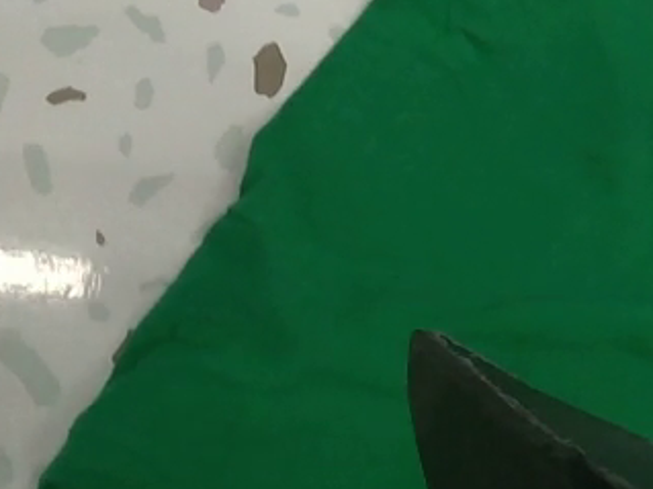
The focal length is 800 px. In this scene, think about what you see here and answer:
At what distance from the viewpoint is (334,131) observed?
0.291 m

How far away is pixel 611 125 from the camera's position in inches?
12.02

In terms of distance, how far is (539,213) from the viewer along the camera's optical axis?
299mm

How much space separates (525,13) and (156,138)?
143 millimetres

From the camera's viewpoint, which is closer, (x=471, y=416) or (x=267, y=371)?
(x=471, y=416)

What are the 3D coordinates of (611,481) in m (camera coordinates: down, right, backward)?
(0.023, 0.028, -0.084)

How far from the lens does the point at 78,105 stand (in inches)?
11.05

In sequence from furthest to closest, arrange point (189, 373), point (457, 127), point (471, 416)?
1. point (457, 127)
2. point (189, 373)
3. point (471, 416)

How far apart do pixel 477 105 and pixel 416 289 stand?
0.071 meters

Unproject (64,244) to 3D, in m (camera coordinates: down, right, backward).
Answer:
(0.000, -0.093, -0.276)

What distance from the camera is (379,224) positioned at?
291mm

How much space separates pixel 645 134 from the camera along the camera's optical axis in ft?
1.006

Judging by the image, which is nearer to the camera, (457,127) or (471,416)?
(471,416)

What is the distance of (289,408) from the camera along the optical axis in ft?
0.923

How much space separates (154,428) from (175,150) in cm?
9.8

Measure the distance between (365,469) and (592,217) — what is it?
0.122 meters

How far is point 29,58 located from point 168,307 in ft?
0.345

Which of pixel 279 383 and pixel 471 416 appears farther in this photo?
pixel 279 383

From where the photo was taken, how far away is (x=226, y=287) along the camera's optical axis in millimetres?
279

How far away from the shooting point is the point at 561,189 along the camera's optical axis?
30.1 centimetres

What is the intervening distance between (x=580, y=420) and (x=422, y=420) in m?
0.042

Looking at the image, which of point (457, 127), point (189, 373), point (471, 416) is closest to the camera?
point (471, 416)

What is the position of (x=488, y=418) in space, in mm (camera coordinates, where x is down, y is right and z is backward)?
(23, 21, -110)
